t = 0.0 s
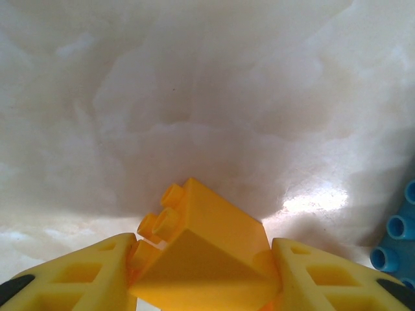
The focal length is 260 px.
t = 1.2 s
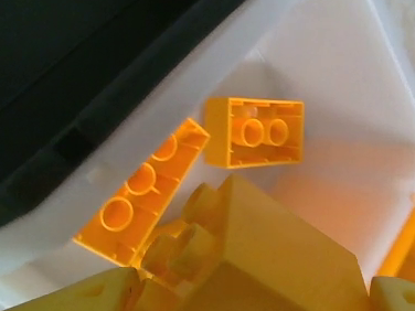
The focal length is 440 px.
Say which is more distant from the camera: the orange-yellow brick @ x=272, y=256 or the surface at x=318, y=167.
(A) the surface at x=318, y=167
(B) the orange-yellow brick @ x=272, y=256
A
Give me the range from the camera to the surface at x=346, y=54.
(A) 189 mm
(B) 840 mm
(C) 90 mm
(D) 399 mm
A
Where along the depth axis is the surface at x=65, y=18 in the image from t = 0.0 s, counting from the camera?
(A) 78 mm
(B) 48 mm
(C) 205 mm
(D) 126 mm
A
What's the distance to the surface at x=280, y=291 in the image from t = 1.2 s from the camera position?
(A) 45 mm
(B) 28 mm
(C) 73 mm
C
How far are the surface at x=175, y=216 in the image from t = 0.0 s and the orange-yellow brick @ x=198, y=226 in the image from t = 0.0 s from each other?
8 mm
